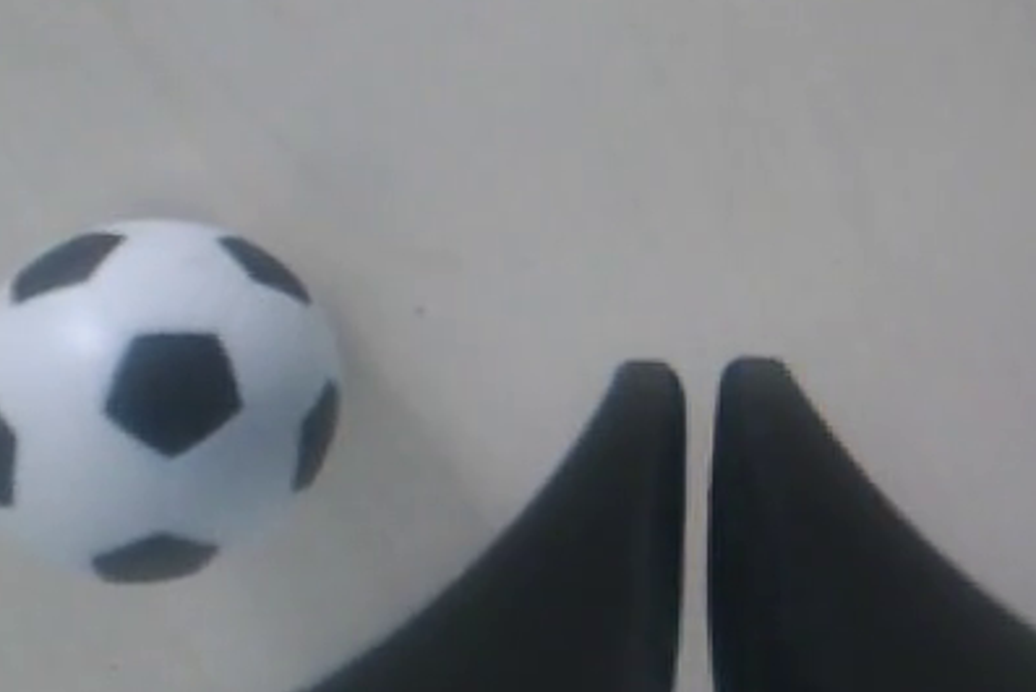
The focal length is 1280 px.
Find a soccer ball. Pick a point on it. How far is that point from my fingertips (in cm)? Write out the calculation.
Where the fingertips would meet: at (720, 517), depth ~ 12.0 cm
Soccer ball: at (147, 382), depth ~ 11.2 cm
Forward = object depth - fingertip depth = 11.2 - 12.0 = -0.8 cm
Right of the fingertips ~ -5.0 cm
Down from the fingertips ~ -1.4 cm
Straight-line distance = sqrt(forward**2 + right**2 + down**2) = sqrt((-0.8)**2 + (-5.0)**2 + (-1.4)**2) = 5.3 cm
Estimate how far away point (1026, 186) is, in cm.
14.0
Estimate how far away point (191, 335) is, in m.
0.114
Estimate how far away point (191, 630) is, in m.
0.162
